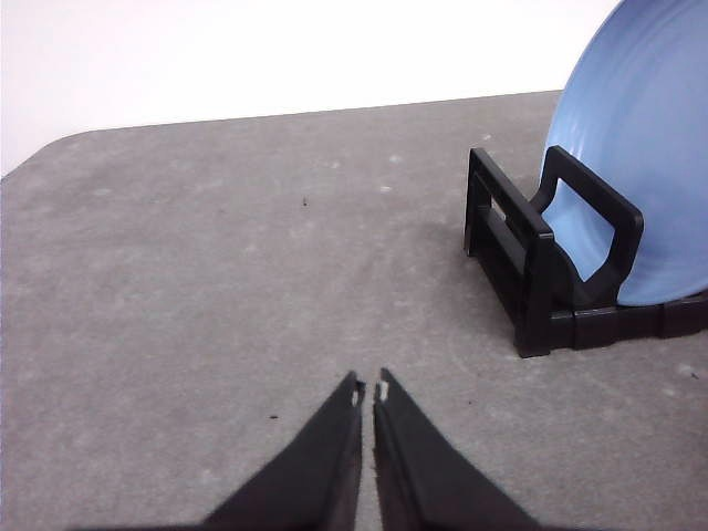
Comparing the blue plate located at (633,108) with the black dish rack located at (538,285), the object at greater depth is the blue plate.
